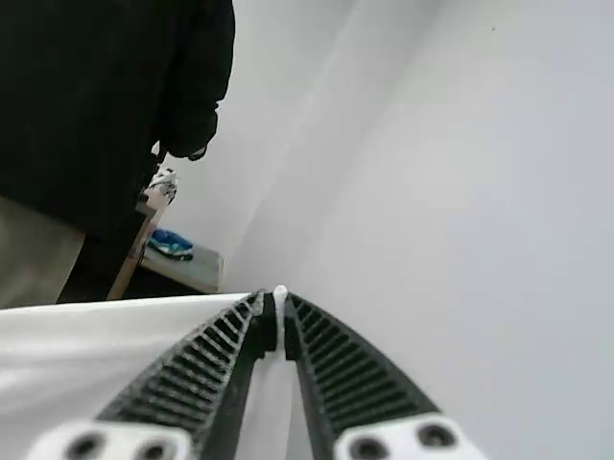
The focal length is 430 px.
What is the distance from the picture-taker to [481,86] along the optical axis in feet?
2.166

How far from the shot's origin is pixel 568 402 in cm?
35.6

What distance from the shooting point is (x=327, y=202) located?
39.37 inches

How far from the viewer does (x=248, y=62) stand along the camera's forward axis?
1.478 metres

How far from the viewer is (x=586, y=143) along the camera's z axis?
448mm

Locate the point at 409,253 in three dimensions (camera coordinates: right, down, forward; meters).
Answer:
(0.159, 0.043, 0.646)

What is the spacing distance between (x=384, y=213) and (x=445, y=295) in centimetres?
24.4

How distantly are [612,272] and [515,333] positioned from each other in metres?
0.104

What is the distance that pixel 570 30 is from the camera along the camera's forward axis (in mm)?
537

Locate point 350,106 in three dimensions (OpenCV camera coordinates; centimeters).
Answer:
(12.6, -30.3, 112.4)

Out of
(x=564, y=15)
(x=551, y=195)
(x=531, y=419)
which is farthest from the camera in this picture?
(x=564, y=15)

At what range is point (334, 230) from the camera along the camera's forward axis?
90.9 cm

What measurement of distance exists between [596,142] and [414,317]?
28.7 centimetres

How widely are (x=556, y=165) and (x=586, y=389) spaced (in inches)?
9.31

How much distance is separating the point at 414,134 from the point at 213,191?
935 mm

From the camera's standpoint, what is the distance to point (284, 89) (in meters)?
1.500

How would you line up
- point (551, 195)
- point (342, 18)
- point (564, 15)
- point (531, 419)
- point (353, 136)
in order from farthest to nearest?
1. point (342, 18)
2. point (353, 136)
3. point (564, 15)
4. point (551, 195)
5. point (531, 419)

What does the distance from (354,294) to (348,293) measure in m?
0.020

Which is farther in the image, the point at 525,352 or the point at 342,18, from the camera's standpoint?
the point at 342,18

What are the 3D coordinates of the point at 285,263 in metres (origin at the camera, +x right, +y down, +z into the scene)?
(-0.041, 0.097, 1.081)

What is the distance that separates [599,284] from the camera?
0.375 meters

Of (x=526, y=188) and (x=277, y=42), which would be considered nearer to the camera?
(x=526, y=188)

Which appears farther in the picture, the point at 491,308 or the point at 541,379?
the point at 491,308
